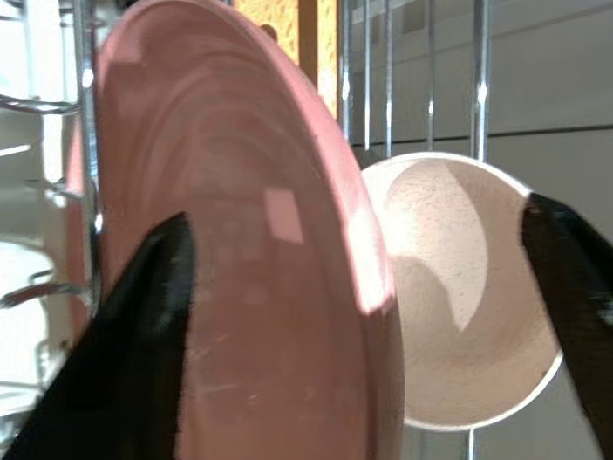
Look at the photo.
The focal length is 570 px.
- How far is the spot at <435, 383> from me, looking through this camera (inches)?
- Around 9.7 in
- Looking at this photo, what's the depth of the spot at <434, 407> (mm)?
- Around 235 mm
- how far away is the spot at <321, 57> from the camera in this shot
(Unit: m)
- Around 0.234 m
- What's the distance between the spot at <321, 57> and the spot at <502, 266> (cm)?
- Around 11.9 cm
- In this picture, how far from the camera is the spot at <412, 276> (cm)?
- Around 27.5 cm
